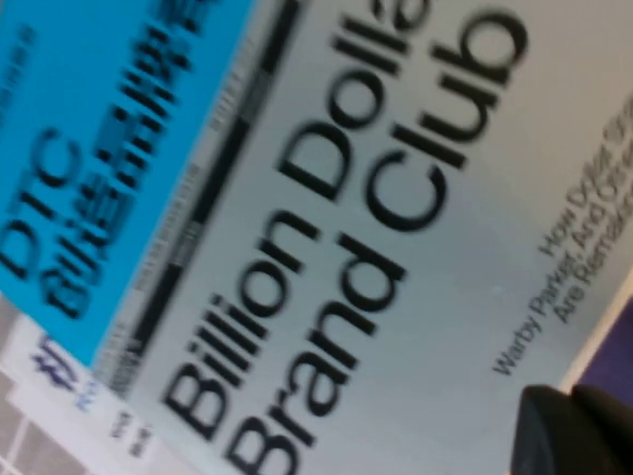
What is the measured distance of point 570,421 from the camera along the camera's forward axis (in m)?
0.100

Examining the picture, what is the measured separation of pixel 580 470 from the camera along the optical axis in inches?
3.41

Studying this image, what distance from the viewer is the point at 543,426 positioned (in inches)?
3.98

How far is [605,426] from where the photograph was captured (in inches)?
3.89

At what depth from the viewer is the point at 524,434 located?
113 millimetres

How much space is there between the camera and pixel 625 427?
0.098 metres

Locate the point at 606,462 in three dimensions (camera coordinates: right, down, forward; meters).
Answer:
(0.039, 0.030, 0.089)

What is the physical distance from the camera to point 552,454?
0.305ft

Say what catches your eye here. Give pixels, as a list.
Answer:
- cover (285, 234)

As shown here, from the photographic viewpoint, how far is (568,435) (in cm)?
9.6

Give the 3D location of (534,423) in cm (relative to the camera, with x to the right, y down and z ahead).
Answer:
(3.5, 3.0, 10.7)
